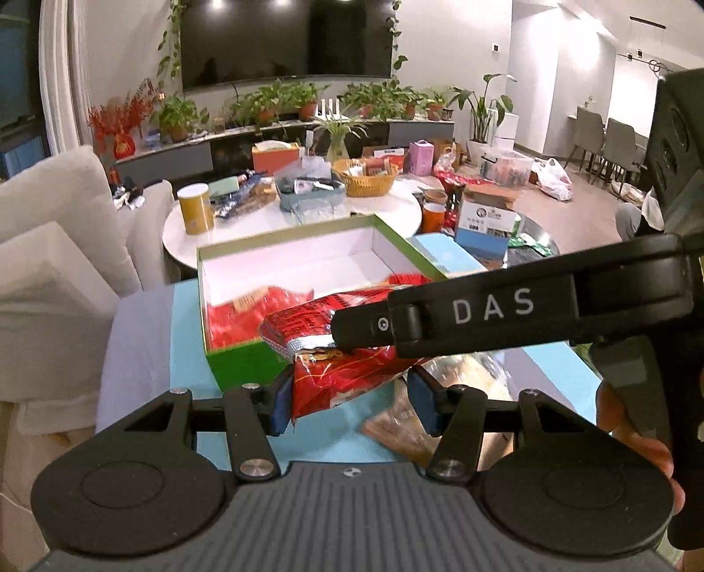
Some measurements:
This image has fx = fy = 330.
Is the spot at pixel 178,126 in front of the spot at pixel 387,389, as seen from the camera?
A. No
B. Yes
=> A
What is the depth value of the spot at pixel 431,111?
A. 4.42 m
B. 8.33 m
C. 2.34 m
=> C
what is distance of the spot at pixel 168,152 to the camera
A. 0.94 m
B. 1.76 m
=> B
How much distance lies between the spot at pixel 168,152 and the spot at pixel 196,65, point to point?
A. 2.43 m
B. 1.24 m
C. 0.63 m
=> C
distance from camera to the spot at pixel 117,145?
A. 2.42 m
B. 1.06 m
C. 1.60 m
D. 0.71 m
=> C
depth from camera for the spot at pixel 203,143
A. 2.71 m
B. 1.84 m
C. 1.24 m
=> B
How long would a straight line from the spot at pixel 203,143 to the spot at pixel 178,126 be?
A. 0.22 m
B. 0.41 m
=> A
